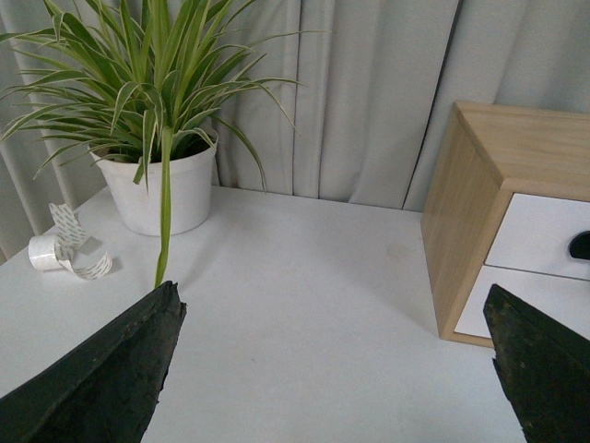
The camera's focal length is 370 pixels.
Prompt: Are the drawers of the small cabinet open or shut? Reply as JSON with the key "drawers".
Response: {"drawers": "shut"}

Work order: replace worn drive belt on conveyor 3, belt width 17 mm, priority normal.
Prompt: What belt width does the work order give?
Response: 17 mm

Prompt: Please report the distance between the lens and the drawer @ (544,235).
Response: Depth: 33.1 cm.

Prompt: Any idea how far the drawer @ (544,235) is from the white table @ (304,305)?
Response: Roughly 27.1 cm in a straight line.

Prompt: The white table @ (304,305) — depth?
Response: Close to 46.9 cm.

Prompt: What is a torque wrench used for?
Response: A torque wrench is used to tighten a bolt or nut to a set torque.

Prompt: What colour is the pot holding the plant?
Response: The pot is white.

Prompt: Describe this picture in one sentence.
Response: A white tabletop in front of a pale curtain holds a leafy potted plant, a curled roll of paper-like strip and a small wooden cabinet, with two dark gripper fingers at the bottom corners.

